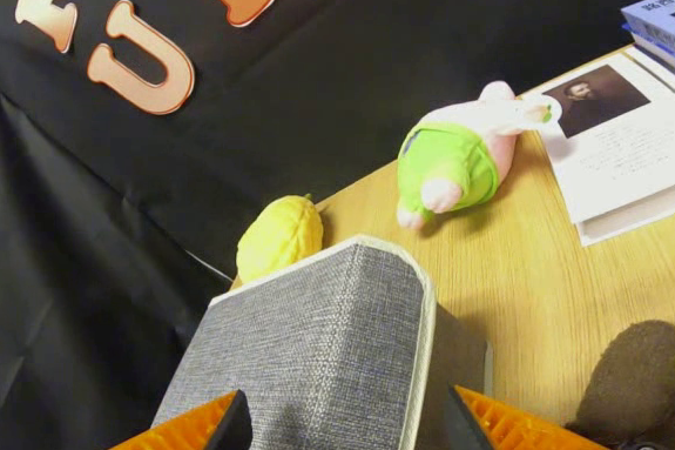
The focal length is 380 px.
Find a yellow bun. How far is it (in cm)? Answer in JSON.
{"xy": [281, 241], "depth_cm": 58.1}
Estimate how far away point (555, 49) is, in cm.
50.1
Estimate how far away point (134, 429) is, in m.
0.844
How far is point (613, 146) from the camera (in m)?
0.279
